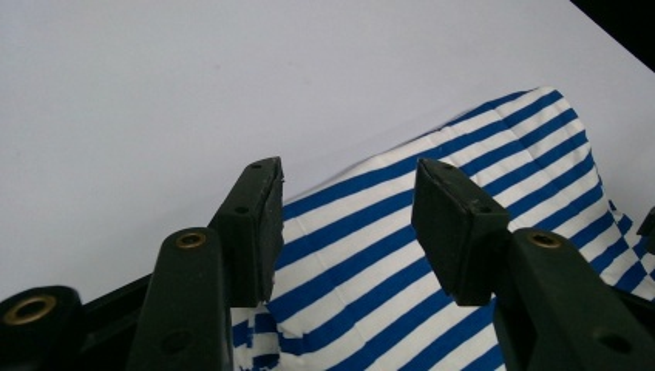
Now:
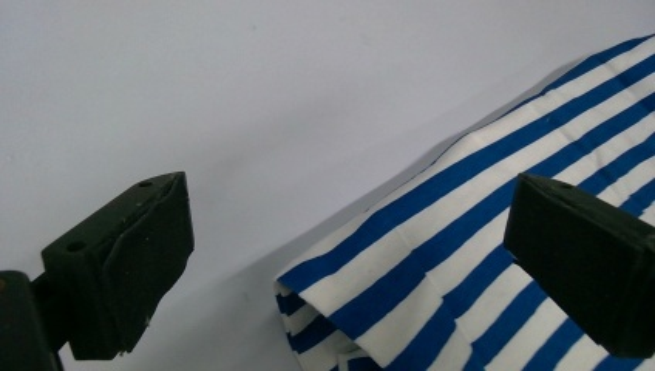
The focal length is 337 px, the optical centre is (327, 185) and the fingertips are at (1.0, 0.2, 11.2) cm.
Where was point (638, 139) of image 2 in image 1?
[511, 168]
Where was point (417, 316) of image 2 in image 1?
[298, 276]
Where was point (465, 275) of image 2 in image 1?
[348, 256]
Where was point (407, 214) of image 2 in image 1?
[305, 209]
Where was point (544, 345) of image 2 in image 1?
[406, 314]
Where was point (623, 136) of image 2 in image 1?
[499, 165]
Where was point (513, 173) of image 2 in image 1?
[405, 187]
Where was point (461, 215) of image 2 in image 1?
[350, 214]
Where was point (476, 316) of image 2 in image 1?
[353, 286]
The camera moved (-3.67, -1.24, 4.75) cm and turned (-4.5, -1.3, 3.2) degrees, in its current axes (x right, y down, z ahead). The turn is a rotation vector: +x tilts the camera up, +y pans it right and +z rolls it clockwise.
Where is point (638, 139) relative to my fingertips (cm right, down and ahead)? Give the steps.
In image 1: (511, 168)
Lens distortion: small
Corrected for the turn = (511, 168) rotated by (4.5, 1.3, -3.2) degrees = (521, 130)
Shift in x = 521 - 638 = -117 px
Pixels from centre = 521 - 327 = 194 px
Depth = (focal length * move right - pixels from centre * move ahead) / shift = (337 * (-3.67) - 194 * 4.75) / (-117) = (-1236.79 - 921.5) / (-117) = -2158.29 / (-117) = 18.4 cm
Right of the camera ≈ 17.2 cm
Down from the camera ≈ -2.5 cm
From the fingertips = (right, down, depth) - fingertips = (17.2, -2.5, 18.4) - (1.0, 0.2, 11.2) = (16.2, -2.7, 7.2) cm
Would the fingertips close on that exact spot? no
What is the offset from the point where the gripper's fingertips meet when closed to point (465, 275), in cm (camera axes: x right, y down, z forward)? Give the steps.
In image 1: (348, 256)
Lens distortion: small
Corrected for the turn = (348, 256) rotated by (4.5, 1.3, -3.2) degrees = (359, 227)
Shift in x = 359 - 465 = -106 px
Pixels from centre = 359 - 327 = 32 px
Depth = (focal length * move right - pixels from centre * move ahead) / shift = (337 * (-3.67) - 32 * 4.75) / (-106) = (-1236.79 - 152) / (-106) = -1388.79 / (-106) = 13.1 cm
Right of the camera = (x - centre x) * depth / focal length = (465 - 327) * 13.1 / 337 = 5.4 cm
Down from the camera = (y - centre y) * depth / focal length = (275 - 185) * 13.1 / 337 = 3.5 cm
From the fingertips = (right, down, depth) - fingertips = (5.4, 3.5, 13.1) - (1.0, 0.2, 11.2) = (4.4, 3.3, 1.9) cm
Would the fingertips close on that exact spot? no
